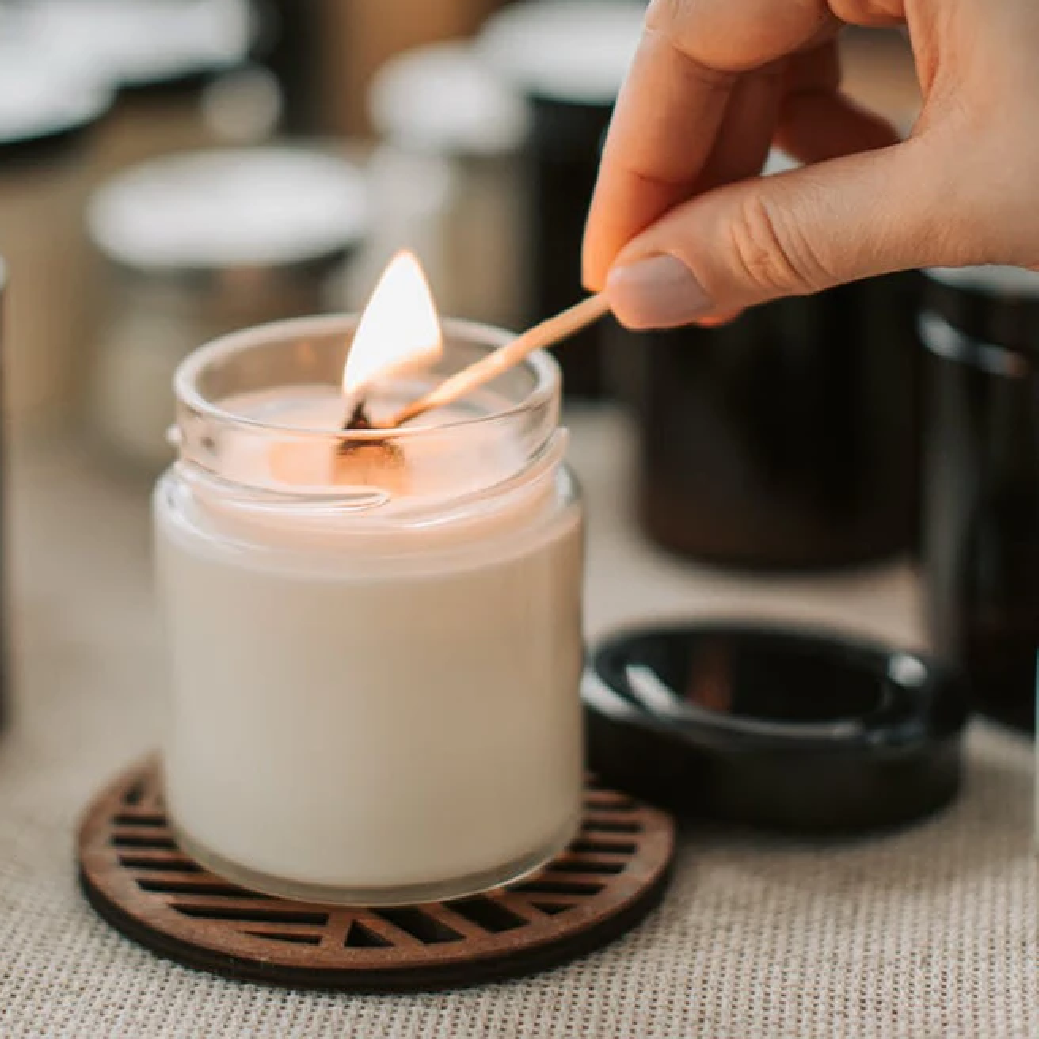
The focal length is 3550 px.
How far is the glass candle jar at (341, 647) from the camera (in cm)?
54.8
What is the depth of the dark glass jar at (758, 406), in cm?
67.8
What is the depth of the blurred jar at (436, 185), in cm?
78.4
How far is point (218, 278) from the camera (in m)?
0.72
